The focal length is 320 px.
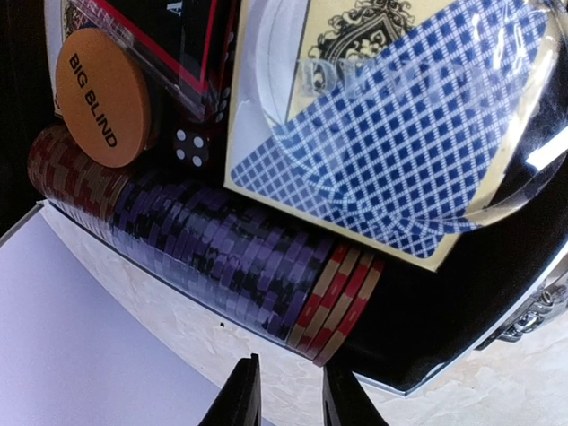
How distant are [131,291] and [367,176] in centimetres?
23.6

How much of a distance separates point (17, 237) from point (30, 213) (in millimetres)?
209

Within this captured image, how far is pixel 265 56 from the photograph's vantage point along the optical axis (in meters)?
0.063

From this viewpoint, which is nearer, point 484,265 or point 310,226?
point 484,265

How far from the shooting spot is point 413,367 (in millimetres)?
88

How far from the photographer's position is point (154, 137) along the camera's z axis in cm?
9.6

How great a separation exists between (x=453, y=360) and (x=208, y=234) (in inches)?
3.25

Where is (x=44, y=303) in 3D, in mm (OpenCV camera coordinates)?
(-252, 95, 258)

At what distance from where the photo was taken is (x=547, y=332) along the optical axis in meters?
0.096

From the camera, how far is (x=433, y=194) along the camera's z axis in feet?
0.203

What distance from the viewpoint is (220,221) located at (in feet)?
0.302

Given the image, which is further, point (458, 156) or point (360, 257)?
point (360, 257)

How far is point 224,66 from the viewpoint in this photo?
74 millimetres

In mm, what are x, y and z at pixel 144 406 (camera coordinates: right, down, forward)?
(-141, 194, 256)

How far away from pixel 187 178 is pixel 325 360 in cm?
7.1

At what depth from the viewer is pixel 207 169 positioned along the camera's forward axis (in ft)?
0.319

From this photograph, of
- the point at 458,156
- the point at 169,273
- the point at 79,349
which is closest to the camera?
the point at 458,156

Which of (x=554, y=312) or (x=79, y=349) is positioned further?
(x=79, y=349)

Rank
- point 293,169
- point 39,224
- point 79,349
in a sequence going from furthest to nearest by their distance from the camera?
1. point 39,224
2. point 79,349
3. point 293,169

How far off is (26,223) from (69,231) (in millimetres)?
114

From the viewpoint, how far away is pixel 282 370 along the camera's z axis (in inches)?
7.85

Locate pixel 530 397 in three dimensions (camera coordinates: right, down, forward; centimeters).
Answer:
(13.9, 10.4, 11.8)

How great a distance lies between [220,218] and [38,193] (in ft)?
0.406
